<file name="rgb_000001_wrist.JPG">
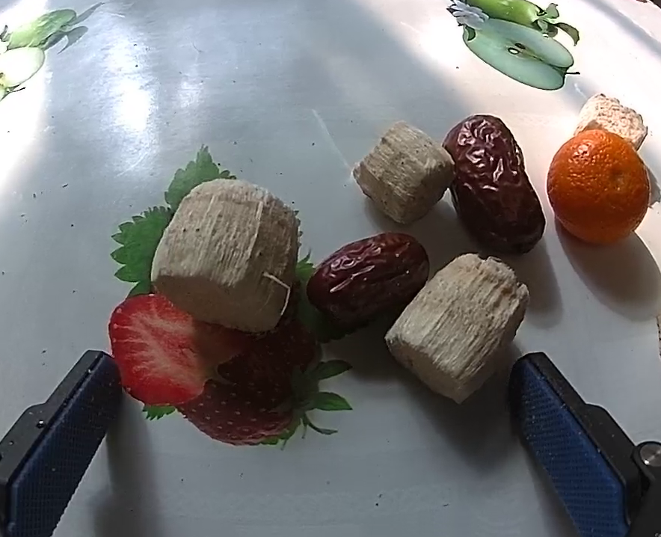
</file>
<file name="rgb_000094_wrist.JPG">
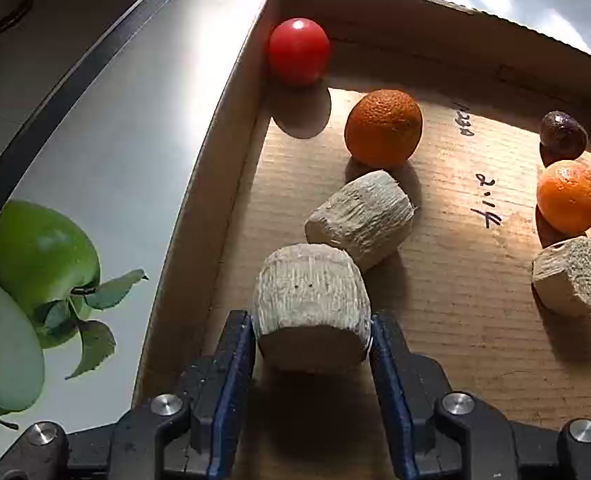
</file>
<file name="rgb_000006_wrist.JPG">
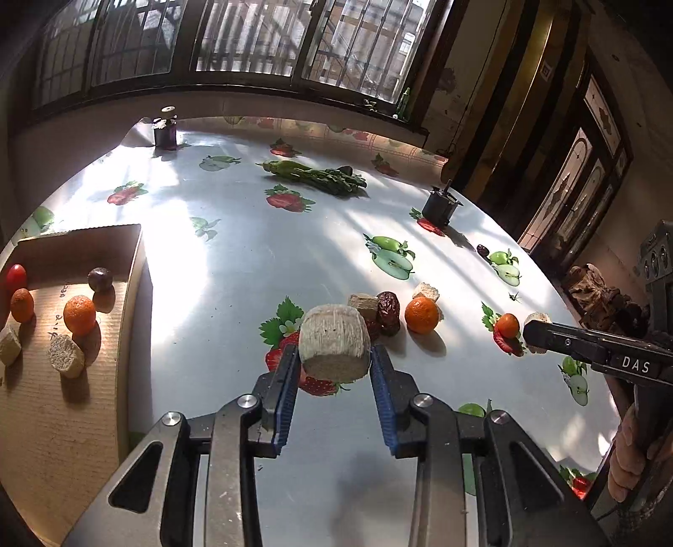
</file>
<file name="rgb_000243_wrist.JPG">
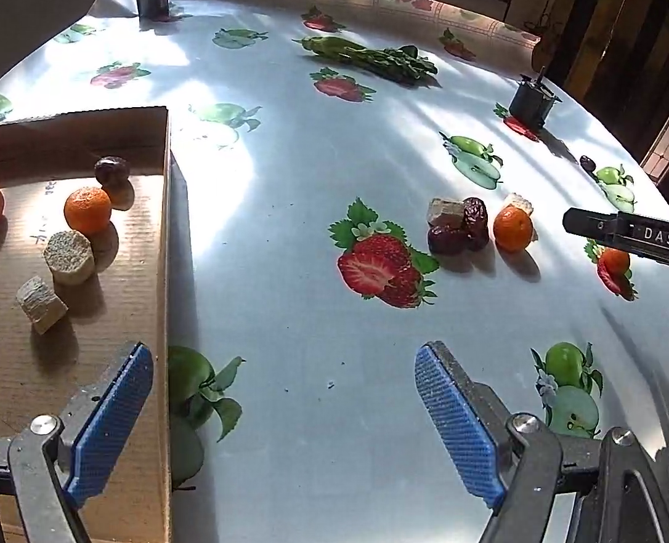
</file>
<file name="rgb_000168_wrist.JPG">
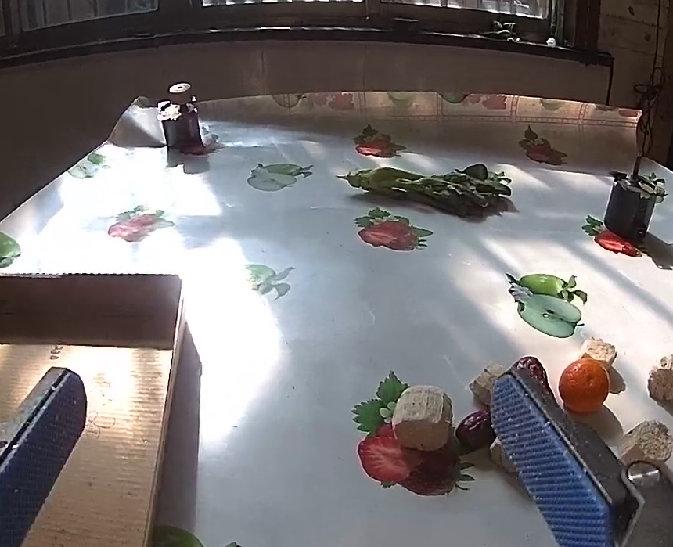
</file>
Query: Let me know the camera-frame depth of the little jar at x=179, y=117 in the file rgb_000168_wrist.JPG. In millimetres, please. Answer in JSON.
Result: {"result_mm": 665}
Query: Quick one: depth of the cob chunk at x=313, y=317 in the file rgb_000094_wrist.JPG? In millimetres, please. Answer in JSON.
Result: {"result_mm": 110}
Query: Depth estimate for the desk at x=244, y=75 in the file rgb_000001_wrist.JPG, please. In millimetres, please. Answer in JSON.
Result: {"result_mm": 171}
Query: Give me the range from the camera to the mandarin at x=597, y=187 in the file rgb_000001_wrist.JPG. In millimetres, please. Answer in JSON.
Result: {"result_mm": 118}
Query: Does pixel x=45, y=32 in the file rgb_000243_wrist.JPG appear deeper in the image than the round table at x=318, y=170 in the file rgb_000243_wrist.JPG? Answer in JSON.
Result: {"result": true}
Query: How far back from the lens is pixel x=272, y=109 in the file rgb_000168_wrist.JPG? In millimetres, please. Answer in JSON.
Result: {"result_mm": 739}
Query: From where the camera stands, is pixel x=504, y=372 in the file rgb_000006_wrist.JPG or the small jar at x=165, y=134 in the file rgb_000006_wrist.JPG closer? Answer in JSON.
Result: {"result": "pixel x=504, y=372 in the file rgb_000006_wrist.JPG"}
